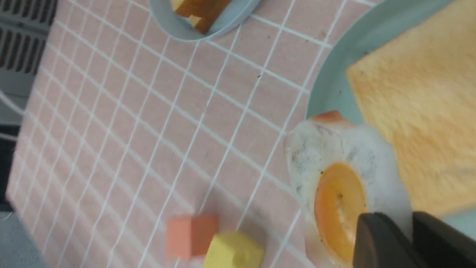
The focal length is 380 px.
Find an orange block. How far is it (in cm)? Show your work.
Pixel: (191, 230)
Edge pixels: (192, 216), (192, 257)
Size in pixels = 257 − 216 = 41 px
Real size ≈ 3.7 cm
Depth = focal length × real size ÷ size in pixels = 380 × 3.7 ÷ 41 = 34.3 cm
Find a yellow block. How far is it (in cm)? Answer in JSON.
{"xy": [235, 253], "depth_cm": 31.6}
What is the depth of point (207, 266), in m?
0.332
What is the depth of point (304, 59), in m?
0.334
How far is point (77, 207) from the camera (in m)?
0.548
